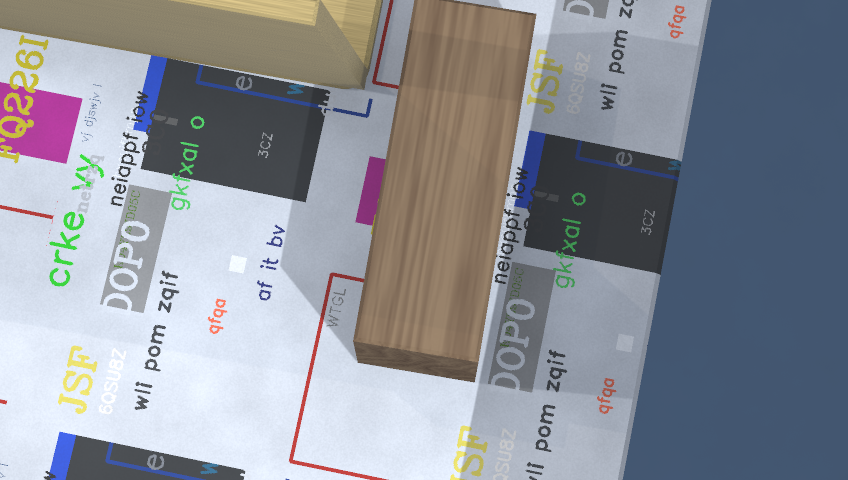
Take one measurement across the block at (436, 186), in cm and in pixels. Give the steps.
True span ≈ 4.6 cm
Edge pixels: (382, 177), (505, 198)
Apparent span = sqrt((505 - 382)^2 + (198 - 177)^2) = 125 px
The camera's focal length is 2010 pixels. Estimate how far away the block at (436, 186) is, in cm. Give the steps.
Depth = focal length * true span / apparent span = 2010 * 4.6 / 125 = 74.0 cm
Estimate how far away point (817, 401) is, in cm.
148.2
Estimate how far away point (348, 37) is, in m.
0.798
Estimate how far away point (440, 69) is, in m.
0.748
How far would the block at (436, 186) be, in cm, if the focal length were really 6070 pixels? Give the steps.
Depth = focal length * true span / apparent span = 6070 * 4.6 / 125 = 223.4 cm
